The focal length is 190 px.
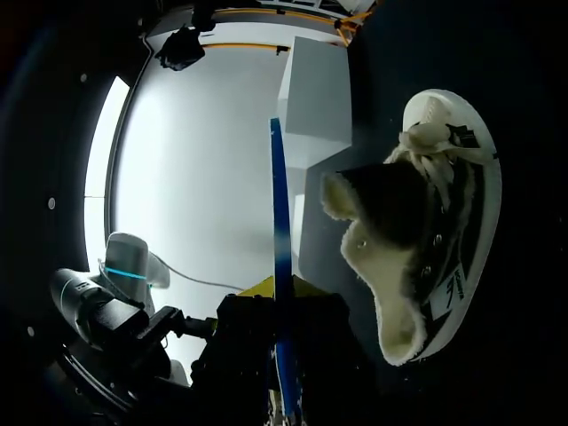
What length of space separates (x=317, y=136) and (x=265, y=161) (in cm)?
123.8

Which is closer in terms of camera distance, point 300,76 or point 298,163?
point 300,76

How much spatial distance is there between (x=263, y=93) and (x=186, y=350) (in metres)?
2.626

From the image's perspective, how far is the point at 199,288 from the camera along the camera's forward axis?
147.7cm

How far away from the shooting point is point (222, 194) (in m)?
1.485

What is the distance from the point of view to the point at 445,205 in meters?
0.078

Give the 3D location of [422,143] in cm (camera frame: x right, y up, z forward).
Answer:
(8.5, 4.2, 8.7)

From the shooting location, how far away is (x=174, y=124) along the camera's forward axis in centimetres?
136.7

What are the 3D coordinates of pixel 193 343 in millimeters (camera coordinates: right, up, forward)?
(-897, -1299, 1347)

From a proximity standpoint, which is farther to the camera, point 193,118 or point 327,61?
point 193,118

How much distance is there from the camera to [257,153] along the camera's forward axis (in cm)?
150.8

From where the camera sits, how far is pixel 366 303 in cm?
25.4

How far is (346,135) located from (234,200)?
1.277 meters

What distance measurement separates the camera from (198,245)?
146.5 cm

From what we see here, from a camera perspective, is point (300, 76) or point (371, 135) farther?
point (300, 76)

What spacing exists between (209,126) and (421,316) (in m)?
1.728

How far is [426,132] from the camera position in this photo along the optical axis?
0.085 metres

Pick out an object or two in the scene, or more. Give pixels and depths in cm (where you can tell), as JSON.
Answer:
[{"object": "fleece-lined shoe", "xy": [435, 240], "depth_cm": 7.7}, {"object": "black table", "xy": [524, 106]}]
